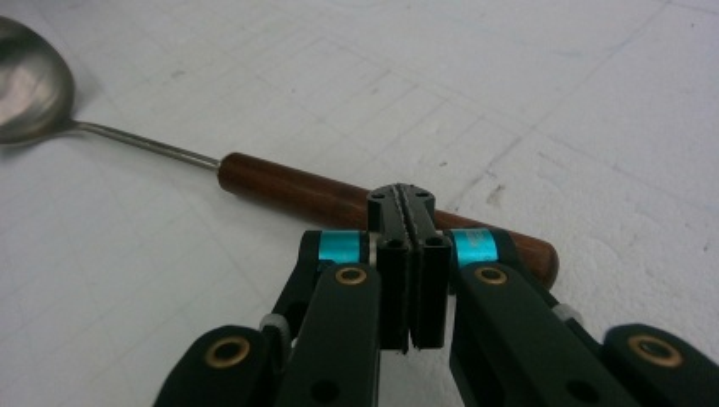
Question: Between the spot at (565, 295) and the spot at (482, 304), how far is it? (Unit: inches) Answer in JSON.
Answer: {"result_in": 2.6}

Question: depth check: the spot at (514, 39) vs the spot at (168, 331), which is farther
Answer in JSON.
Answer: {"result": "spot at (514, 39)"}

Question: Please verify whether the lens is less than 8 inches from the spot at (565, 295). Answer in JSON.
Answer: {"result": true}

